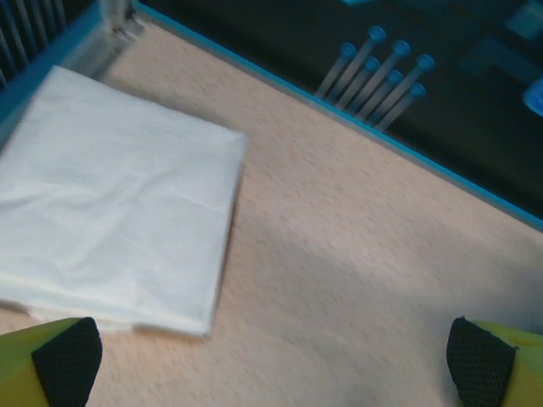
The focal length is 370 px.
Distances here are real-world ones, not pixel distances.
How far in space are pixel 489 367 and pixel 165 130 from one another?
350 millimetres

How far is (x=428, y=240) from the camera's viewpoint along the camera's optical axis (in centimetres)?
51.4

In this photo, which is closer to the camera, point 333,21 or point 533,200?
point 333,21

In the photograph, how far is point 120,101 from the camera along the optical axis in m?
0.36

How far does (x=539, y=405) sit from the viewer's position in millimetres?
63

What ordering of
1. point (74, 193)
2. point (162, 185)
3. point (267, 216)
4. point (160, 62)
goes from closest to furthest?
1. point (74, 193)
2. point (162, 185)
3. point (267, 216)
4. point (160, 62)

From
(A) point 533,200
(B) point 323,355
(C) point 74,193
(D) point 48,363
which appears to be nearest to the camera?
(D) point 48,363

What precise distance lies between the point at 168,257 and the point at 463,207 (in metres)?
0.46

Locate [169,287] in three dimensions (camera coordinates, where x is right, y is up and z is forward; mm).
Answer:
(-88, -72, 312)

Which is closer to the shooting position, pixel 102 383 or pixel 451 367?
pixel 451 367

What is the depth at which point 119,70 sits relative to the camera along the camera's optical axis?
0.46 meters

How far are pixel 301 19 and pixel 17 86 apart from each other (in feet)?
1.16

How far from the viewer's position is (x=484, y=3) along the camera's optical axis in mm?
399

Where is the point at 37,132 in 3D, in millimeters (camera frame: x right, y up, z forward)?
(-209, 63, 321)

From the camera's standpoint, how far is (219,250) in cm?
34.3

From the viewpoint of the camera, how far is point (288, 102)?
0.53m

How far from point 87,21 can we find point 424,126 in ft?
1.66

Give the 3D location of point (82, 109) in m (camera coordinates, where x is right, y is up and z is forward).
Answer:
(-0.181, 0.090, 0.346)

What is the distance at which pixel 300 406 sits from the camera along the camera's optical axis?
0.36 meters

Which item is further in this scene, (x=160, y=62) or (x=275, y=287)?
(x=160, y=62)

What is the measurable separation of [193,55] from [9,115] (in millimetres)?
238

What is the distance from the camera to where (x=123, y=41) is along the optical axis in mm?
501

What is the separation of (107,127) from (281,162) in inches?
8.55
